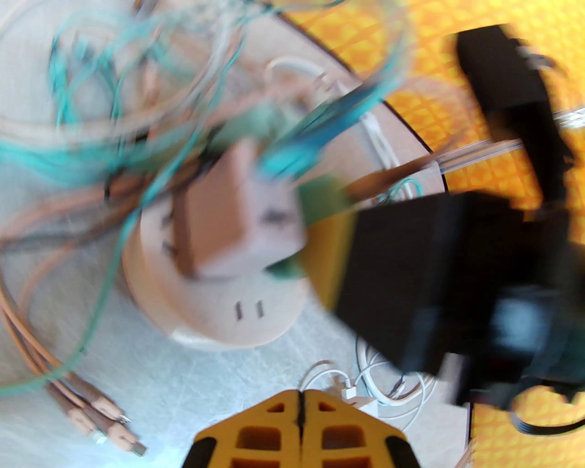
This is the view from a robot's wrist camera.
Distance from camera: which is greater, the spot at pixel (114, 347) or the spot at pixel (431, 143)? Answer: The spot at pixel (431, 143)
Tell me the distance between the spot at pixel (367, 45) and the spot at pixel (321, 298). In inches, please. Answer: Around 18.9 in
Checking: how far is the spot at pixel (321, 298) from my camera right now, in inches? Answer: Around 4.2 in
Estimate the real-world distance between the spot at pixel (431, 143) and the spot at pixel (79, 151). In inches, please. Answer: Around 29.1 in
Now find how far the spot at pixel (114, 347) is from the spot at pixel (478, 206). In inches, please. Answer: Around 6.6 in
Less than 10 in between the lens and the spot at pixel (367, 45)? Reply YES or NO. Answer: NO
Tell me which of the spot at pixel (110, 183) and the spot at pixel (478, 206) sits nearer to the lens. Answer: The spot at pixel (478, 206)
